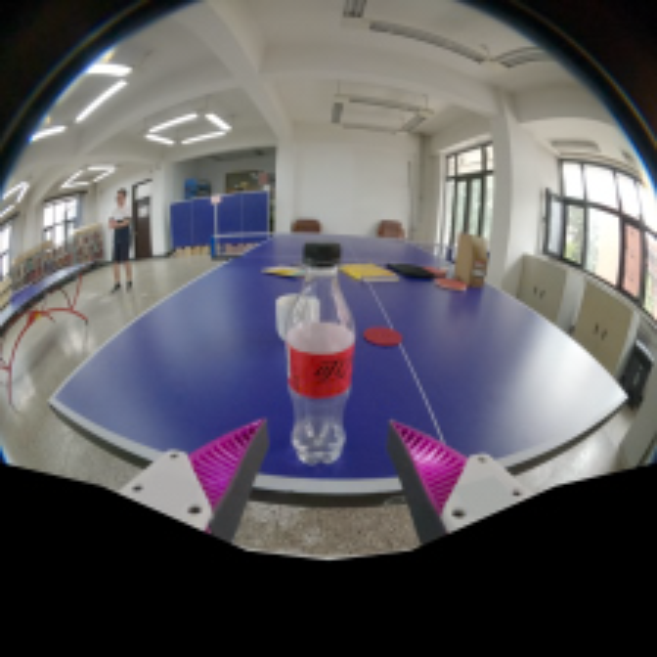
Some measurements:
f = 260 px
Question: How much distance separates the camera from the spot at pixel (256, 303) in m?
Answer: ~0.76 m.

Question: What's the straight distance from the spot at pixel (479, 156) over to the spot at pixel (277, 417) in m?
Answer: ~5.95 m.

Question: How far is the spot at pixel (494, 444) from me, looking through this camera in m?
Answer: ~0.28 m.

